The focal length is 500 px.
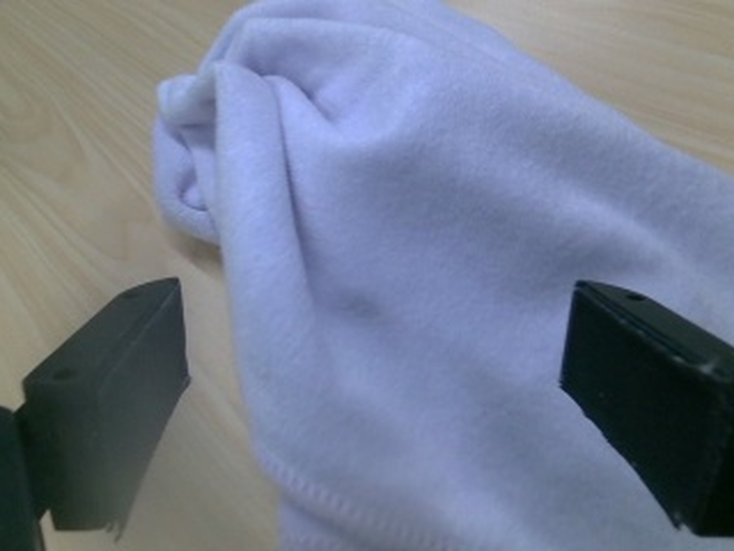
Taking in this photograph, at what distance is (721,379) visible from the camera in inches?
2.64

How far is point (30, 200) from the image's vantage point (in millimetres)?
256

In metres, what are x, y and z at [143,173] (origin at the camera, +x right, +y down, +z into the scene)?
(-0.117, -0.053, 0.252)

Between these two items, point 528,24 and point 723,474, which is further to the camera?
point 528,24

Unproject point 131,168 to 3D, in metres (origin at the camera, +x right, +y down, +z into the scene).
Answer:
(-0.125, -0.057, 0.255)

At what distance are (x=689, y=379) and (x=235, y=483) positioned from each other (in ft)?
0.455

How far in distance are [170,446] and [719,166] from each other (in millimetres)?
230

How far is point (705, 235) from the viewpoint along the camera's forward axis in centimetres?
16.9

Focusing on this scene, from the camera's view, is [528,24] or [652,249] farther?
[528,24]

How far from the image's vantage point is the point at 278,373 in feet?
0.374

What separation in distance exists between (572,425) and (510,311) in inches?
1.47

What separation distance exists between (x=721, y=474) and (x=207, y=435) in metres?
0.150

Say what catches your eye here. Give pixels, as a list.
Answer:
- cloth [441, 230]

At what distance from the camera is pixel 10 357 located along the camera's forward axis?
20.4cm

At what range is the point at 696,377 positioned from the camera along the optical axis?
0.070 meters

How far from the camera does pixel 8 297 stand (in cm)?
22.3

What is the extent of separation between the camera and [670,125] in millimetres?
214

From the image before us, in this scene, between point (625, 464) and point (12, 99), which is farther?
point (12, 99)
